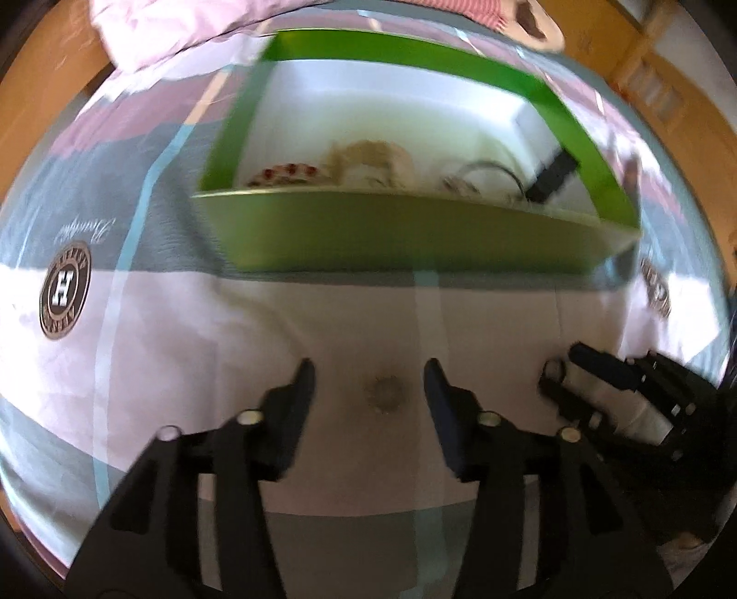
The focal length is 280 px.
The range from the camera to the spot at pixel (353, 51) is 7.3 in.
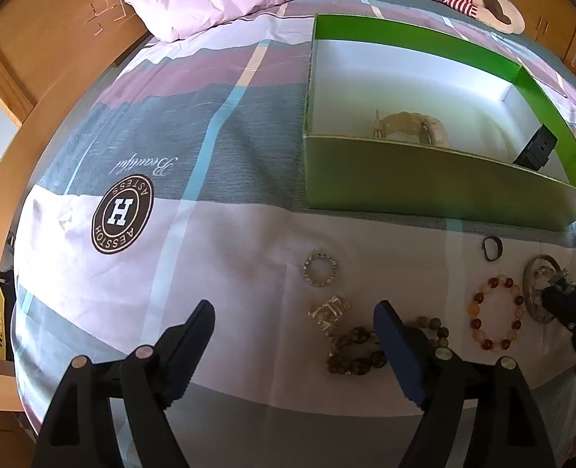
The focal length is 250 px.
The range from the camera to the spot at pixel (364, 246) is 6.2 in.
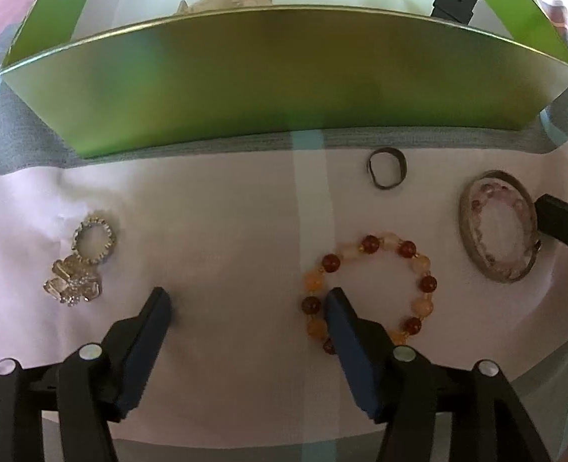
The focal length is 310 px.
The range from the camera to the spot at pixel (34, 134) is 5.0 in.
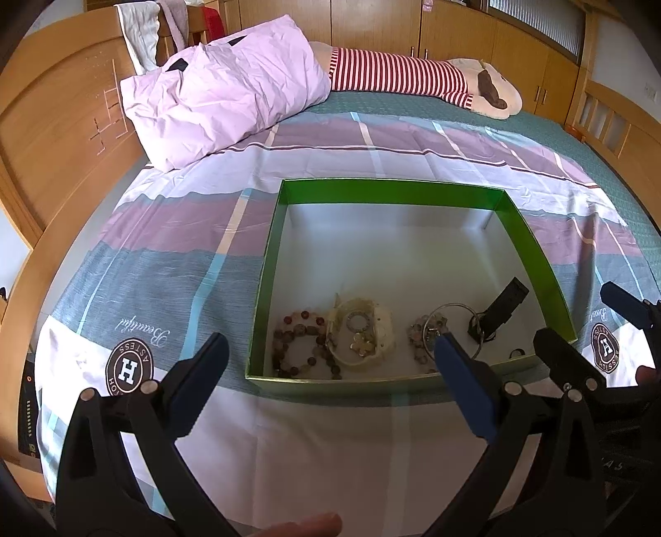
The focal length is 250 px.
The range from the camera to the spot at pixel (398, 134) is 19.7 in.
